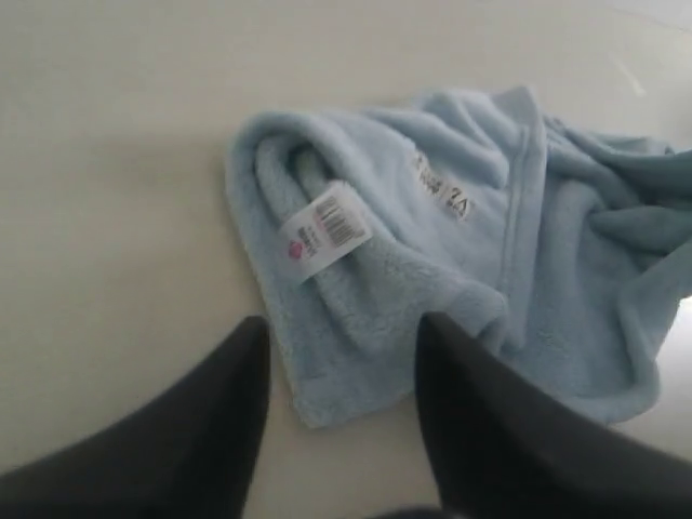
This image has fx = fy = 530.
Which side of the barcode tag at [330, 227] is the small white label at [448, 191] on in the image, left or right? right
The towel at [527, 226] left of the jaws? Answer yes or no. no
